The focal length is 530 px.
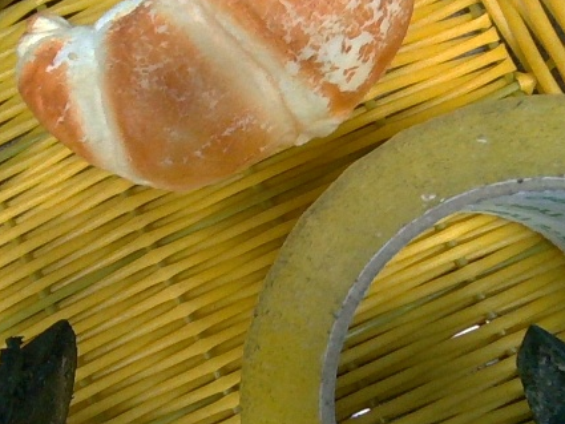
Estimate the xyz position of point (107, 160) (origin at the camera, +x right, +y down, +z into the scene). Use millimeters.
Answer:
(-41, -12, 120)

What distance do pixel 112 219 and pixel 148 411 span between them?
5.4cm

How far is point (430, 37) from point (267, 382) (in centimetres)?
10.6

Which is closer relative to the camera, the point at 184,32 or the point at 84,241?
the point at 184,32

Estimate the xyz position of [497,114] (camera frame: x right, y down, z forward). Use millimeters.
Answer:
(38, -17, 99)

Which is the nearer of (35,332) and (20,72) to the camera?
(20,72)

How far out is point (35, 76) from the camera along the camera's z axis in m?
0.118

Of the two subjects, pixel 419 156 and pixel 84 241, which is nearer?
pixel 419 156

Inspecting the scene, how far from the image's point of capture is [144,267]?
0.144m

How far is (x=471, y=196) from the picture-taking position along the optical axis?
9.8 centimetres

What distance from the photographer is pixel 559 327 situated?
14.4 cm

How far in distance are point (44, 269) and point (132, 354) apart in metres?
0.035

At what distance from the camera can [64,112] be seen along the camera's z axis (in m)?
0.116

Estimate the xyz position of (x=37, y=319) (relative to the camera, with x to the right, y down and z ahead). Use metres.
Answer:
(-0.070, 0.031, 0.145)

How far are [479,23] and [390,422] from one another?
0.363 feet

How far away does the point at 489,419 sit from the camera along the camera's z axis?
140mm

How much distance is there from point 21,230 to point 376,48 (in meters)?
0.106

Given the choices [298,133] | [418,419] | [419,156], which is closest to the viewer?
[419,156]

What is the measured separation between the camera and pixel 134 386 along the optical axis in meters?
0.141

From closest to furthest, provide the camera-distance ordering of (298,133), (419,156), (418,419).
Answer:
(419,156)
(298,133)
(418,419)

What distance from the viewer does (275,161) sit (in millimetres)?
150

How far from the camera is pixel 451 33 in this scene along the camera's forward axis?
15.2cm

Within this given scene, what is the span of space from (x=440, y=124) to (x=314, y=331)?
0.144ft
